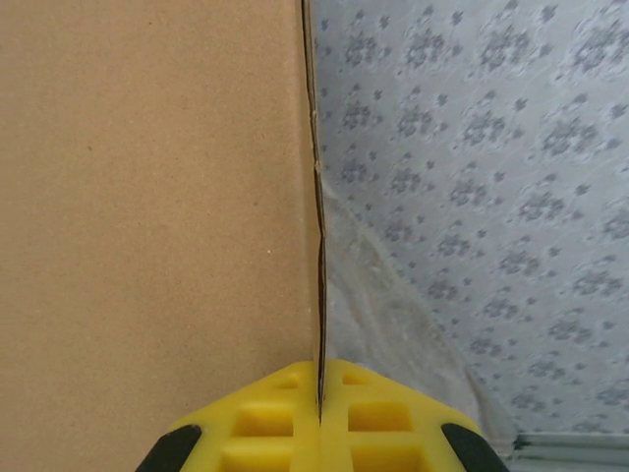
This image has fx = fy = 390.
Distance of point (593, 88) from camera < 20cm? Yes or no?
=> no
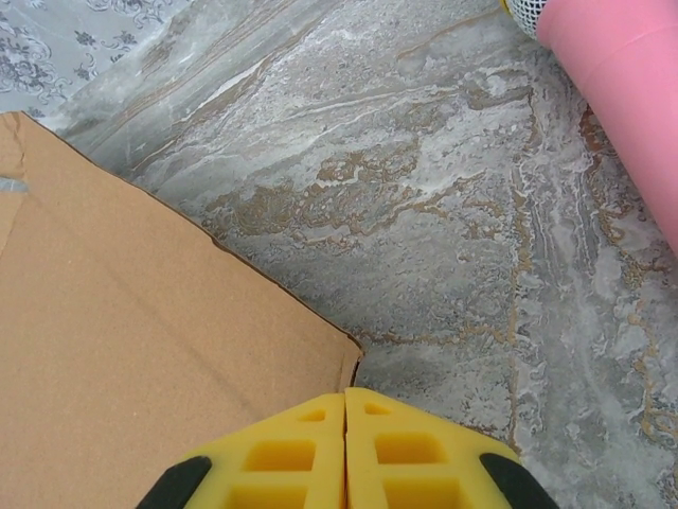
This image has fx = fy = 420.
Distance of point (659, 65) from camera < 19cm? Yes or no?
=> yes
